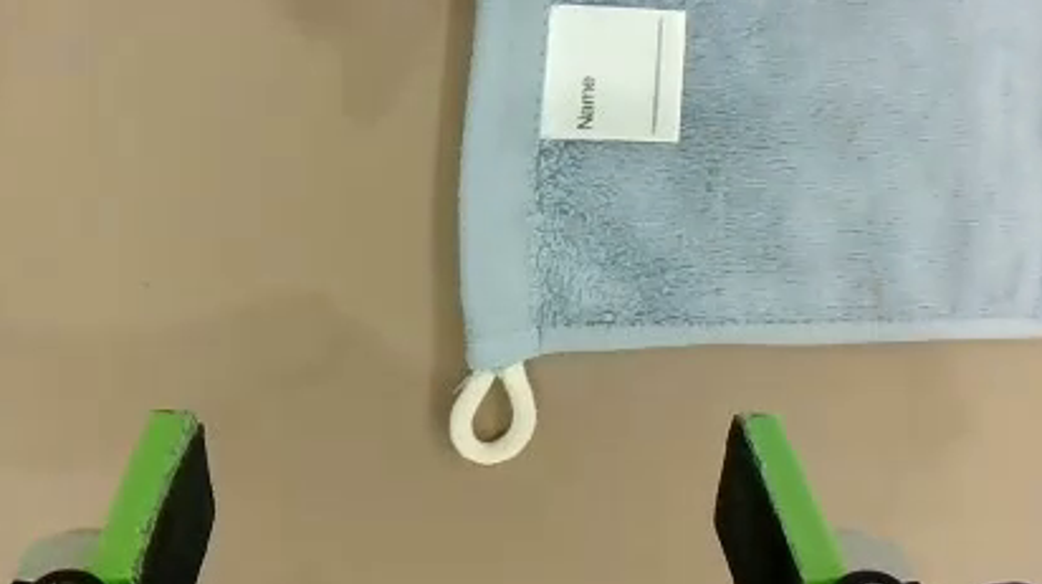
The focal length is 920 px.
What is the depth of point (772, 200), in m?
0.226
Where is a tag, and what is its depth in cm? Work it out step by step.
Location: (610, 87)
Edges: (547, 70), (681, 78)
Size in the image = sqrt((681 - 547)^2 + (78 - 70)^2) = 134 px
True size: about 3.3 cm
Depth = focal length * true size / size in the image = 920 * 3.3 / 134 = 22.7 cm
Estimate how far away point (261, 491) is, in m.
0.229
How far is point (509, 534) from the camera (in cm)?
24.2
